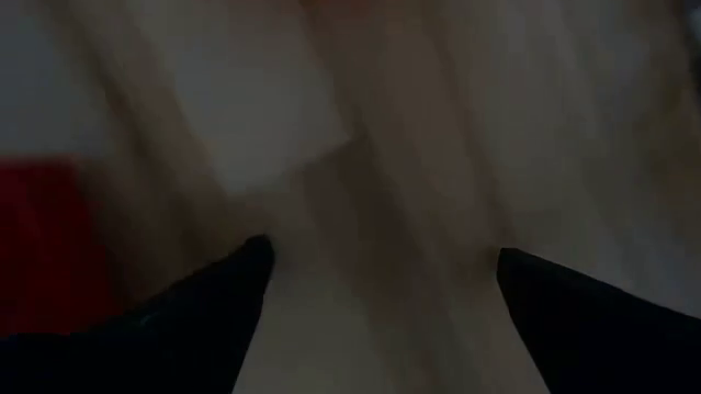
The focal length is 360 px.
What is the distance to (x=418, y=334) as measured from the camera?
115mm

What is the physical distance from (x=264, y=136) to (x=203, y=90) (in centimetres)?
2.2

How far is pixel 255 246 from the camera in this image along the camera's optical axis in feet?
0.337

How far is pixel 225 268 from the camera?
0.086 metres

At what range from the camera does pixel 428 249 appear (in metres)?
0.111

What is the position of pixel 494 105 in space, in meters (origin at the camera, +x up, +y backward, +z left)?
(0.027, -0.104, -0.042)

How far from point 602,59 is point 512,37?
0.091 ft

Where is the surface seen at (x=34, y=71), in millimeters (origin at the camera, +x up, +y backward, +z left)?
(35, -101, 90)

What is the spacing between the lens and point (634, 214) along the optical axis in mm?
110

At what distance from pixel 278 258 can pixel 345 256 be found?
2.1 cm

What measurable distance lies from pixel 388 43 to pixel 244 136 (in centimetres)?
5.0

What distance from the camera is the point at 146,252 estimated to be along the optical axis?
10.9 cm

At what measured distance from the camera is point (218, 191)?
0.107 meters

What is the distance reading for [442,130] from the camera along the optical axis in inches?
4.15
